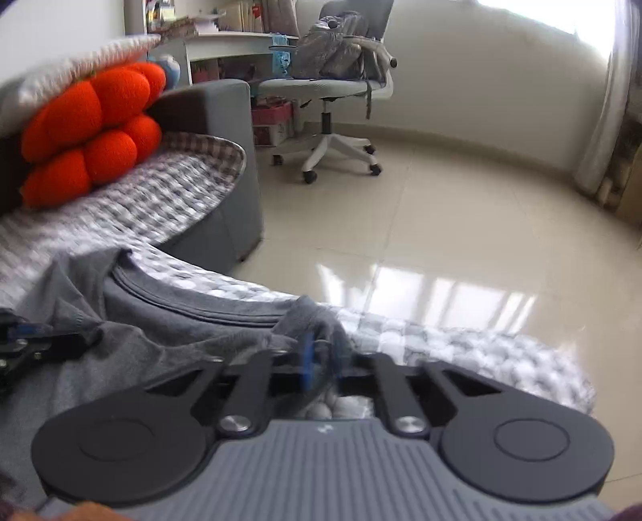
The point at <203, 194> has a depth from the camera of 534 millimetres.
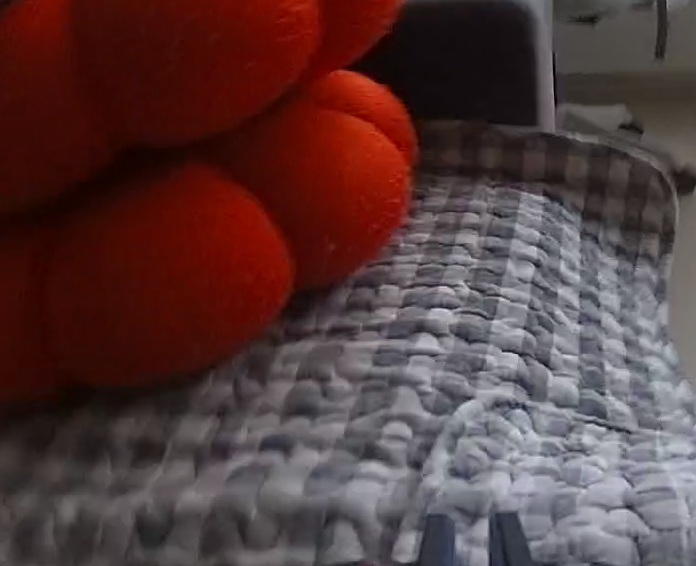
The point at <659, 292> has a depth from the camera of 512 millimetres.
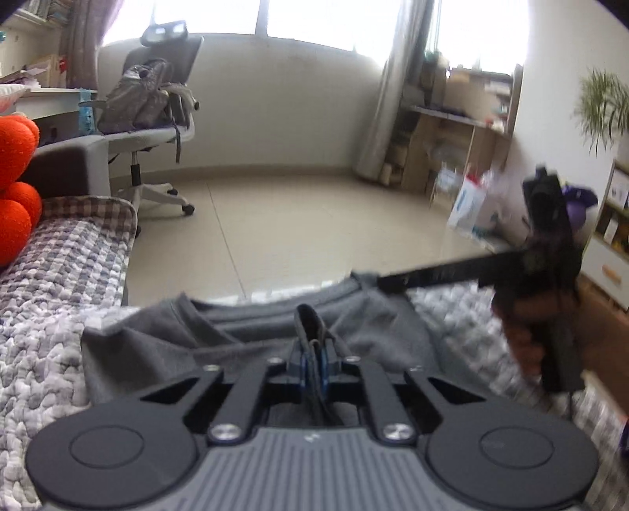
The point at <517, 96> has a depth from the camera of 1331 millimetres.
